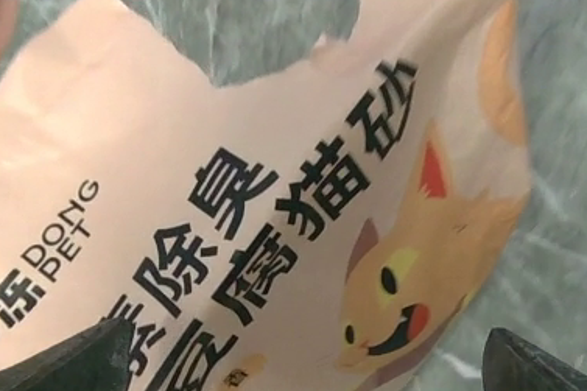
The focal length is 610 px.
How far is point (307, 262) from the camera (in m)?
0.188
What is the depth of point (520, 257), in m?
0.336
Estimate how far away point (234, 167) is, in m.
0.173
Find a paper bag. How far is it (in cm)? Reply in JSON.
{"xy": [291, 228], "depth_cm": 17.6}
